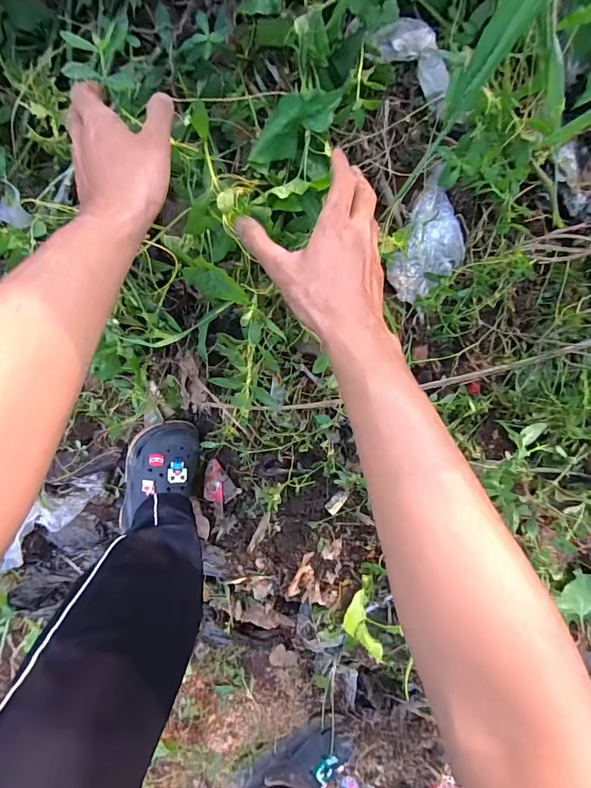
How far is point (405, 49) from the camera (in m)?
0.46
